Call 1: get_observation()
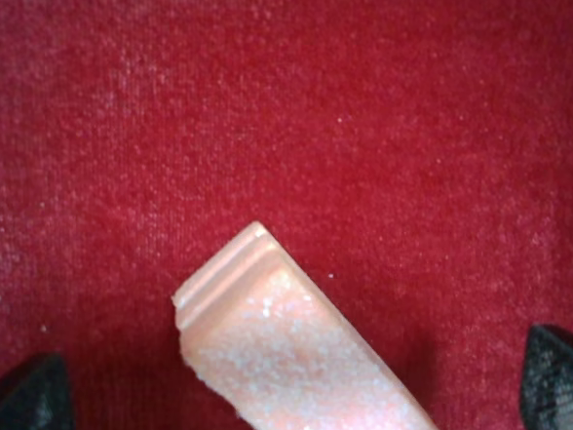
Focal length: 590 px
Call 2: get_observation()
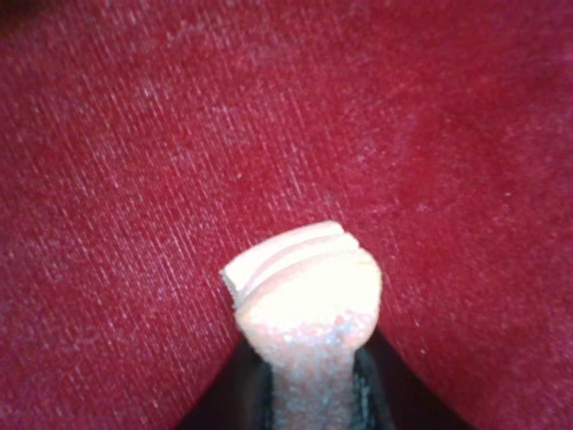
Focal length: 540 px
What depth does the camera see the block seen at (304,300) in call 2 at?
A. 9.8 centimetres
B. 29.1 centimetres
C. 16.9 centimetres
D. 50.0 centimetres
A
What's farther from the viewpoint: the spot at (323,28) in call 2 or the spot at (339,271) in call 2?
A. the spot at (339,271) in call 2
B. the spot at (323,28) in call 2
B
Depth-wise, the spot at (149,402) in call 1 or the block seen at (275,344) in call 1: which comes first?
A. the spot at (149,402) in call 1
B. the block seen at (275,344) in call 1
B
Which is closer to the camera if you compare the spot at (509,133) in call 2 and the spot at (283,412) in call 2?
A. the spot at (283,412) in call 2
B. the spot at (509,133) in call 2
A
